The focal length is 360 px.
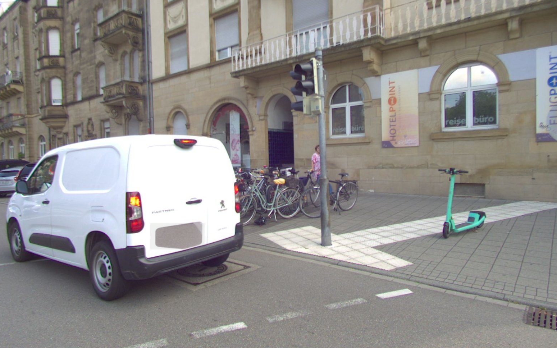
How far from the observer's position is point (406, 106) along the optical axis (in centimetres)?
1093

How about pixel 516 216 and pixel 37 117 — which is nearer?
pixel 516 216

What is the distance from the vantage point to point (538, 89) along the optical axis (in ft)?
29.6

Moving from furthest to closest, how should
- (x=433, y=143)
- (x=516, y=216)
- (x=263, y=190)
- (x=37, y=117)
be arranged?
1. (x=37, y=117)
2. (x=433, y=143)
3. (x=516, y=216)
4. (x=263, y=190)

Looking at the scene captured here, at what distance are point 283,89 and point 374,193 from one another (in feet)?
16.7

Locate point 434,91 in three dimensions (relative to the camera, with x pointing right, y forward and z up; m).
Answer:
(4.40, 10.38, 2.26)

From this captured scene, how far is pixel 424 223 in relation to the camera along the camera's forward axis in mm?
7316

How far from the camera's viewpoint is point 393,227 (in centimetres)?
712

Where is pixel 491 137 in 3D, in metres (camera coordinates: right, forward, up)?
(5.51, 9.67, 0.94)

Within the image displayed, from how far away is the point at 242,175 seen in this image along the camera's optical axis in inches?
162

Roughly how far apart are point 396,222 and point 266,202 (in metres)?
4.05

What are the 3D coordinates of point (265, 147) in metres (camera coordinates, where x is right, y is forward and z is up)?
(-0.52, 14.37, 1.04)

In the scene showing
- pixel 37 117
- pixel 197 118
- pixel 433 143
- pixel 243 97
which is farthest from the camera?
pixel 37 117

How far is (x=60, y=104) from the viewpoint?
28.7m

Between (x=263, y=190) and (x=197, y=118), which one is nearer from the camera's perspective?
(x=263, y=190)

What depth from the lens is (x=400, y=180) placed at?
36.7 feet

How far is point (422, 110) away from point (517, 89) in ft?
7.40

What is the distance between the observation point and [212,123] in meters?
16.7

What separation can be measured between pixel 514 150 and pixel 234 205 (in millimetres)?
8518

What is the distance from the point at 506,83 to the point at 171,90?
1415 cm

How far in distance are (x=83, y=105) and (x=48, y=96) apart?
408 cm

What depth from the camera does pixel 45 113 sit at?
84.8 ft
